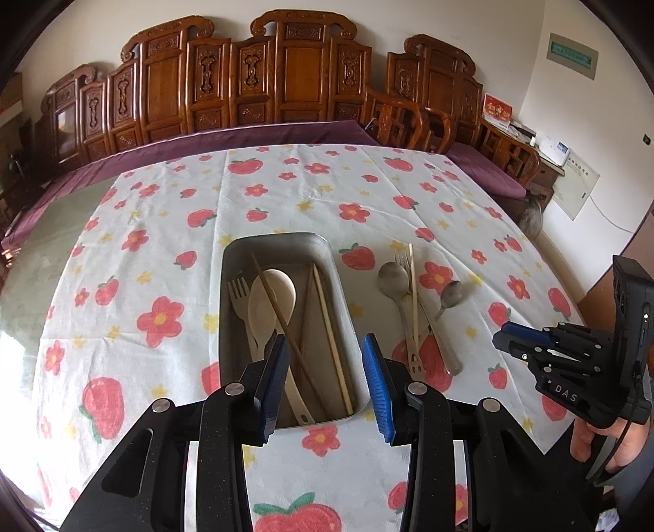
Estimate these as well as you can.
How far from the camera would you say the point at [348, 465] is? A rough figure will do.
7 inches.
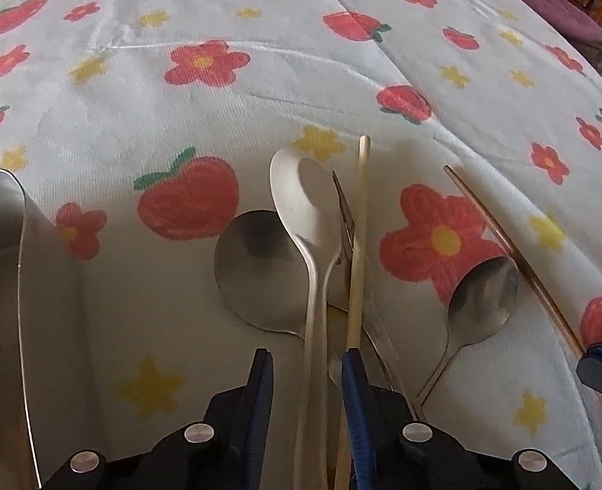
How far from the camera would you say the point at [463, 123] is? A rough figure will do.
9 inches.
